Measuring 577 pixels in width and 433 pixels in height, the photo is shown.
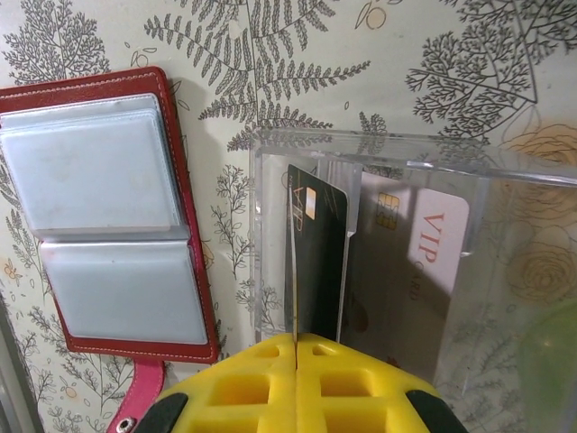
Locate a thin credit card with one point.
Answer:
(295, 262)

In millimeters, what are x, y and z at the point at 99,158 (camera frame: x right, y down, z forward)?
(-94, -28, 172)

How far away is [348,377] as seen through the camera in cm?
7.1

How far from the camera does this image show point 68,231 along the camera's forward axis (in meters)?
0.19

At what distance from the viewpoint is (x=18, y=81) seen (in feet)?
0.59

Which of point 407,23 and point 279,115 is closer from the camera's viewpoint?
point 407,23

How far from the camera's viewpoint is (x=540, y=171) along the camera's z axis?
13.5 cm

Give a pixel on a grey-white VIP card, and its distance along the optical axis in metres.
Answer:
(424, 262), 0.102 metres

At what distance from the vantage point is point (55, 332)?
23.3cm

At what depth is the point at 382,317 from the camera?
11.3cm

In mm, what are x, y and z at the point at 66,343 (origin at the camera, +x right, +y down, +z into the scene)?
(-143, 81, 221)

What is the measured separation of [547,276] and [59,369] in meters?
0.30

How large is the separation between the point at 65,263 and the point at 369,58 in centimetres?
19.2

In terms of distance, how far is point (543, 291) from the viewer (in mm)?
150

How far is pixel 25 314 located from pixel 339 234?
0.24 metres

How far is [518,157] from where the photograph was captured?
0.14 m

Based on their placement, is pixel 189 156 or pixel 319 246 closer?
pixel 319 246

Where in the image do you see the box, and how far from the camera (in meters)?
[379, 145], 0.139 meters

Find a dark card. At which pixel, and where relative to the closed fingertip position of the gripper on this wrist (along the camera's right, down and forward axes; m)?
(322,262), offset (0.009, -0.021, 0.017)

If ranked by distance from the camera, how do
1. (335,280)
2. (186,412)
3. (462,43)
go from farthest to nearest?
1. (462,43)
2. (335,280)
3. (186,412)

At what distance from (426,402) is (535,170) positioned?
117 millimetres
